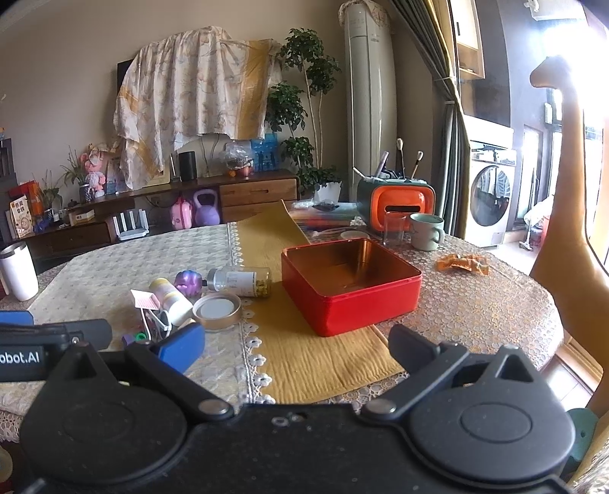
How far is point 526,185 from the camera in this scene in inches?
76.04

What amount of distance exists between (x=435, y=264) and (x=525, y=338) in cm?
27.6

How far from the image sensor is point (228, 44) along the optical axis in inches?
60.62

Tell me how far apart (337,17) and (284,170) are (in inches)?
52.17

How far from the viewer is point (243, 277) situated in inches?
17.90

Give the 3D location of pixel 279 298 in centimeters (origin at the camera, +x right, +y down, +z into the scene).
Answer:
(-3.3, 6.6, 47.7)

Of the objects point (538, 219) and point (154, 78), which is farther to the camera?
point (538, 219)

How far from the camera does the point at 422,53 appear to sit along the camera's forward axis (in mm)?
1271

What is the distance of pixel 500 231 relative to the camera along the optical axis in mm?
1909

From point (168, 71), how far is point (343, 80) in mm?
1264

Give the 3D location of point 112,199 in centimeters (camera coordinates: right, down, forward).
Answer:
(-130.5, -41.8, 164.4)

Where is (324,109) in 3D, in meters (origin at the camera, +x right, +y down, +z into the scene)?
(0.181, -1.056, 1.801)

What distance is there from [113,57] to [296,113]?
60.87 inches

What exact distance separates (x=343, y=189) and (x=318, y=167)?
10.20 inches

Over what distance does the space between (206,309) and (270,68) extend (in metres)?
1.882

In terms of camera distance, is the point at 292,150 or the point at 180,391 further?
the point at 292,150

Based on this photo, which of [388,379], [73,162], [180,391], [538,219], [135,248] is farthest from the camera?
[538,219]

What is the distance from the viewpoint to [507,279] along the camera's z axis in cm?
49.6

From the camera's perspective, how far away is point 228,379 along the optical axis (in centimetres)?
30.9

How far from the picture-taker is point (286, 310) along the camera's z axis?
1.450ft

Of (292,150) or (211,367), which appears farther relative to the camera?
(292,150)

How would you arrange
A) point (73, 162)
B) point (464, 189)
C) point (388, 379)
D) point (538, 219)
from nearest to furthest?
point (388, 379) < point (464, 189) < point (73, 162) < point (538, 219)

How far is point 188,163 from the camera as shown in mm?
1842
